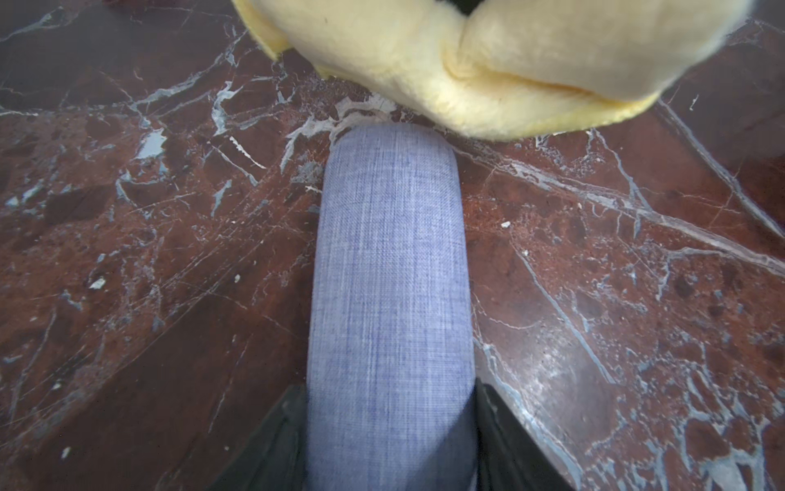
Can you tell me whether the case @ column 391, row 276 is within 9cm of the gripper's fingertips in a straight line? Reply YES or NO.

YES.

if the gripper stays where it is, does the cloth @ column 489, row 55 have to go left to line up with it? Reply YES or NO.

YES.

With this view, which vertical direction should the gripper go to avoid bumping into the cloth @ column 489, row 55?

Down.

